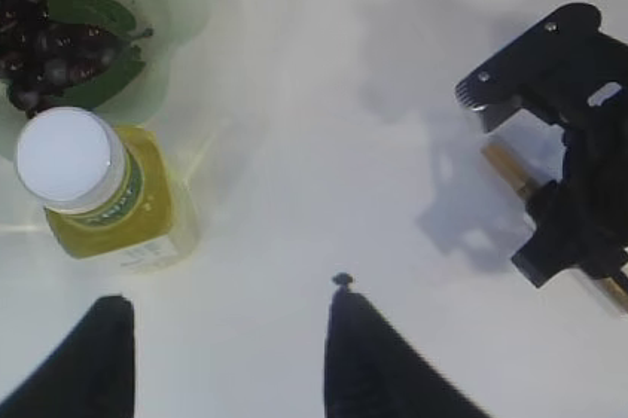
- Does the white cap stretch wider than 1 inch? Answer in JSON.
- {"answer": true}
